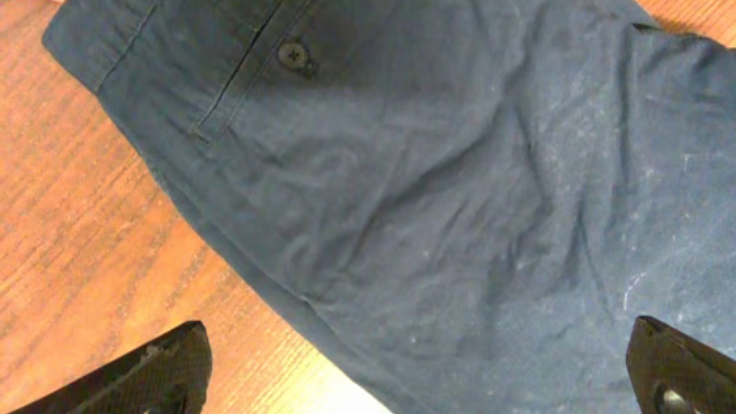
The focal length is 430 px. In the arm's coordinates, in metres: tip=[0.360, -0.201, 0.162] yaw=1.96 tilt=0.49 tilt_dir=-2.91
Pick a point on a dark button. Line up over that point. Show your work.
Dark button: at (292, 50)
Where the gripper would land: (394, 273)
Offset right in the image ≈ -0.058 m
Offset up in the image ≈ 0.125 m
Image right, in the arm's axes = (cos(yaw), sin(yaw)) = (cos(1.96), sin(1.96)) = (-0.379, 0.925)
Image up, in the arm's axes = (-sin(yaw), cos(yaw)) = (-0.925, -0.379)
Move = offset right × image right + offset up × image up = -0.058 × (-0.379, 0.925) + 0.125 × (-0.925, -0.379) = (-0.094, -0.101) m
Goal = tip + move = (0.360, -0.201) + (-0.094, -0.101) = (0.266, -0.302) m
Distance to move = √((-0.094)² + (-0.101)²) = 0.138 m
Lined up before moving (within 0.02 m)? 0.138 ≥ 0.02, so no
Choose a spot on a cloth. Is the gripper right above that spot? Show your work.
Cloth: at (485, 169)
Where the gripper would land: (394, 273)
Offset right in the image ≈ 0.053 m
Offset up in the image ≈ 0.060 m
Image right, in the arm's axes = (cos(yaw), sin(yaw)) = (cos(1.96), sin(1.96)) = (-0.379, 0.925)
Image up, in the arm's axes = (-sin(yaw), cos(yaw)) = (-0.925, -0.379)
Move = offset right × image right + offset up × image up = 0.053 × (-0.379, 0.925) + 0.060 × (-0.925, -0.379) = (-0.076, 0.026) m
Goal = tip + move = (0.360, -0.201) + (-0.076, 0.026) = (0.284, -0.175) m
Distance to move = √((-0.076)² + 0.026²) = 0.080 m
Lined up (within 0.02 m)? 0.080 ≥ 0.02, so no
